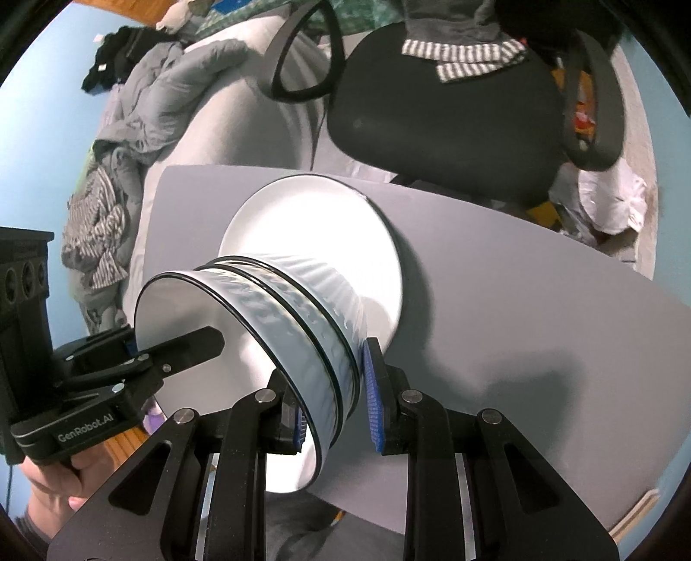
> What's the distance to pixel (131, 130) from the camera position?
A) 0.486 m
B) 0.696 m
B
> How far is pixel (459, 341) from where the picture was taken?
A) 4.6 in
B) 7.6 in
B
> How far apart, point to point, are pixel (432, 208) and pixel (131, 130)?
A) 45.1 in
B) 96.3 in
A
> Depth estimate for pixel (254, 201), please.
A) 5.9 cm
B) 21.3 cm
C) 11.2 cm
B
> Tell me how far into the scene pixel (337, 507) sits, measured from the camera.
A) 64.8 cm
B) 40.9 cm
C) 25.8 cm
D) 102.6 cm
C
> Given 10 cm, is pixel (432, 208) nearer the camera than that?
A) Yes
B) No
B
